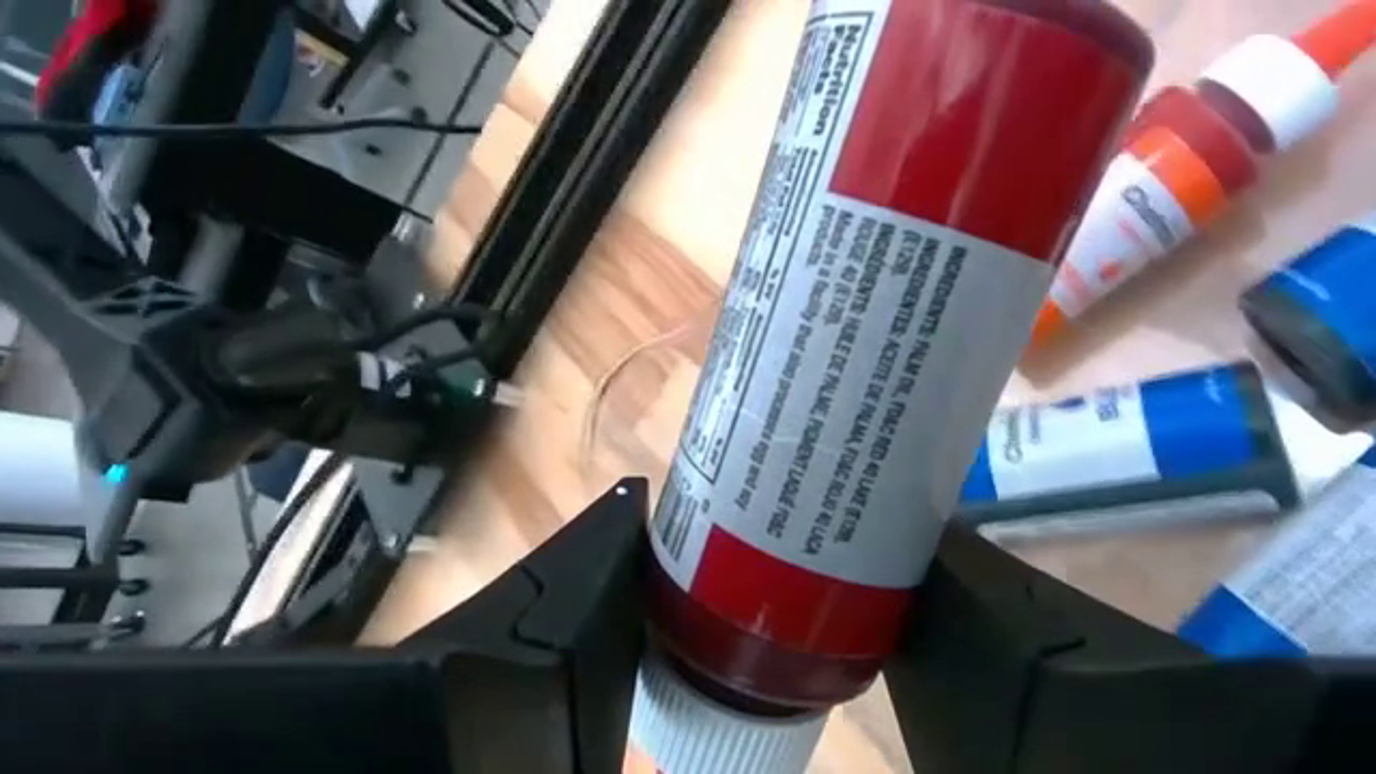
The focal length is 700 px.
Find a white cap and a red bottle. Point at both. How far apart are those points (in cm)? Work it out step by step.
White cap: pixel (732, 721), depth ≈ 8.4 cm
Red bottle: pixel (904, 323), depth ≈ 6.8 cm
Gap across the image ≈ 4.9 cm
Depth gap = 8.4 - 6.8 = 1.6 cm
Straight-line distance = √(gap across the image² + depth gap²) = √(4.9² + 1.6²) = 5.2 cm
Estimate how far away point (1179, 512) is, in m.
0.16
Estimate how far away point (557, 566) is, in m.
0.07
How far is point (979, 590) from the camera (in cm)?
7.0
